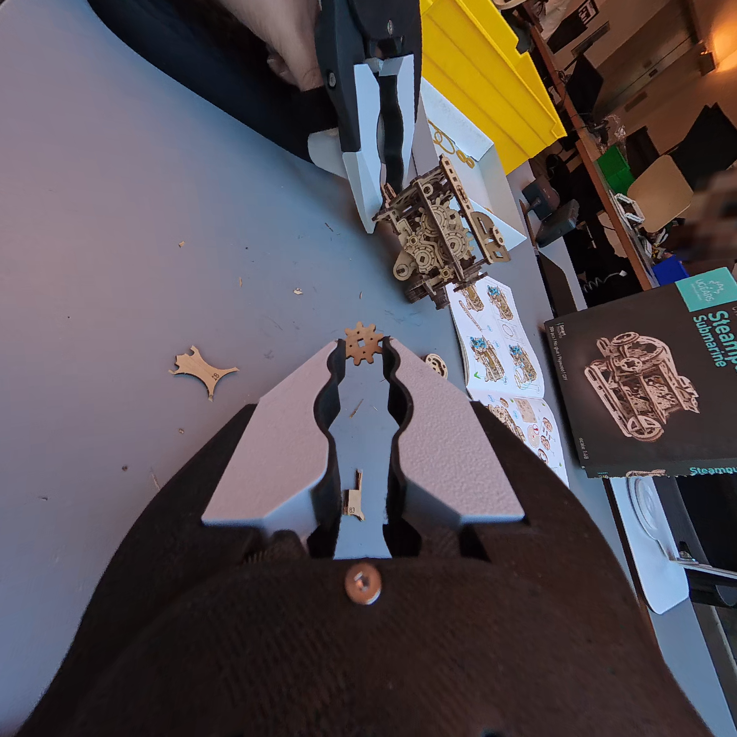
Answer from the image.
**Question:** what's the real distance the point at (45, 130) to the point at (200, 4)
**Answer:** 154 millimeters.

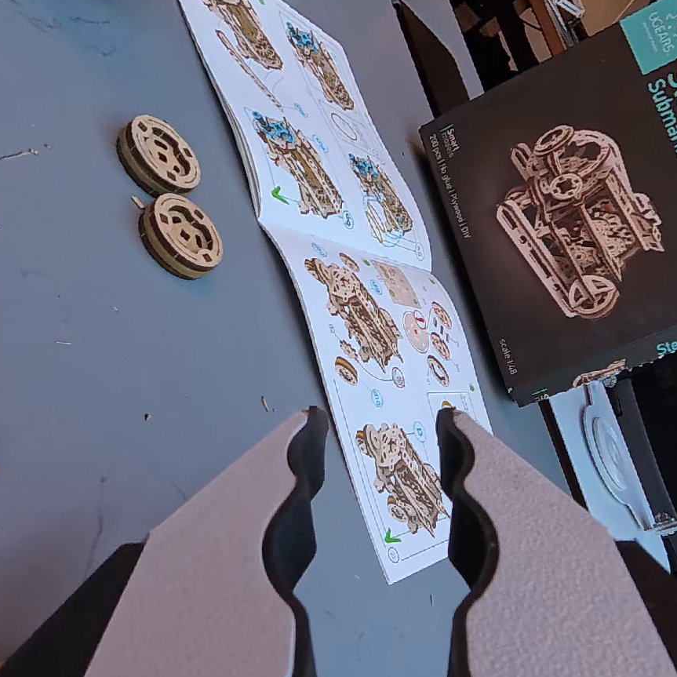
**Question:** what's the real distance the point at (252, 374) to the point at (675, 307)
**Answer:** 248 millimeters.

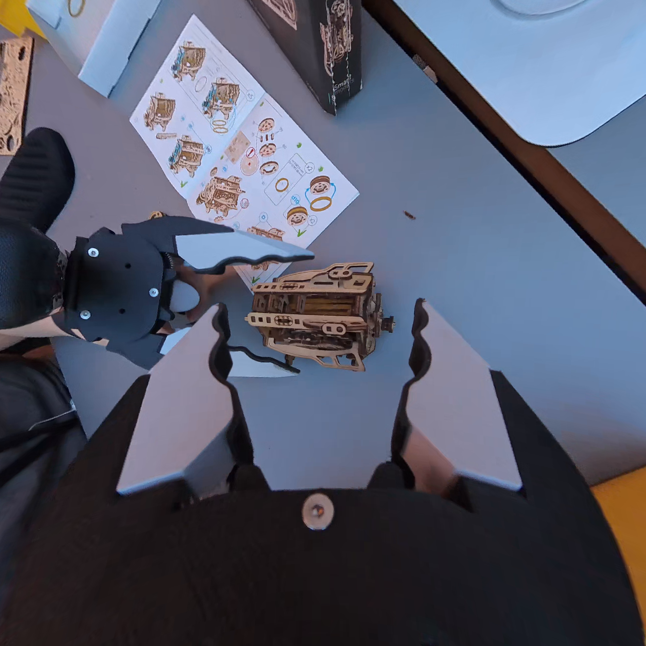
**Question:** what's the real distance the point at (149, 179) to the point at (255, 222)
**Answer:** 175 millimeters.

